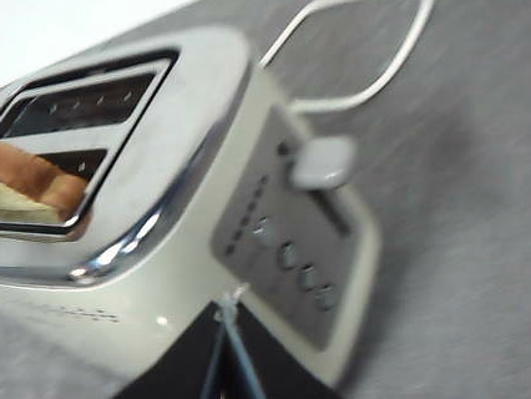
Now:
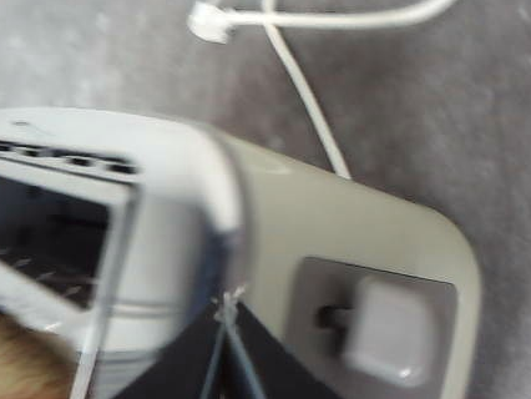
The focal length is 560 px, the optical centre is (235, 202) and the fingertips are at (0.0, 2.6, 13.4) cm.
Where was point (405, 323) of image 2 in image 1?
[335, 152]
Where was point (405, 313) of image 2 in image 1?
[335, 146]
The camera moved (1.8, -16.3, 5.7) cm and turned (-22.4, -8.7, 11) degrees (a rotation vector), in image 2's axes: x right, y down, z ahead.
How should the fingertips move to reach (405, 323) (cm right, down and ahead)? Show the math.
Same point in image 1: (335, 152)
Lens distortion: small
With the camera's turn undone = (335, 152) rotated by (22.4, 8.7, -11) degrees = (409, -128)
Shift in y = -128 - 323 = -451 px
Pixels from centre = -128 - 202 = -330 px
Depth = (focal length * move down - pixels from centre * move ahead) / shift = (560 * (-16.3) - (-330) * 5.7) / (-451) = (-9128 - (-1881)) / (-451) = -7247 / (-451) = 16.1 cm
Right of the camera = (x - centre x) * depth / focal length = (405 - 235) * 16.1 / 560 = 4.9 cm
Down from the camera = (y - centre y) * depth / focal length = (323 - 202) * 16.1 / 560 = 3.5 cm
From the fingertips = (right, down, depth) - fingertips = (4.9, 3.5, 16.1) - (0.0, 2.6, 13.4) = (4.9, 0.9, 2.7) cm
Would the fingertips close on that exact spot? no
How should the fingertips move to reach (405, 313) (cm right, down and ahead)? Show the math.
Same point in image 1: (335, 146)
Lens distortion: small
With the camera's turn undone = (335, 146) rotated by (22.4, 8.7, -11) degrees = (408, -136)
Shift in y = -136 - 313 = -449 px
Pixels from centre = -136 - 202 = -338 px
Depth = (focal length * move down - pixels from centre * move ahead) / shift = (560 * (-16.3) - (-338) * 5.7) / (-449) = (-9128 - (-1926.6)) / (-449) = -7201.4 / (-449) = 16.0 cm
Right of the camera = (x - centre x) * depth / focal length = (405 - 235) * 16.0 / 560 = 4.9 cm
Down from the camera = (y - centre y) * depth / focal length = (313 - 202) * 16.0 / 560 = 3.2 cm
From the fingertips = (right, down, depth) - fingertips = (4.9, 3.2, 16.0) - (0.0, 2.6, 13.4) = (4.9, 0.6, 2.6) cm
Would the fingertips close on that exact spot? no
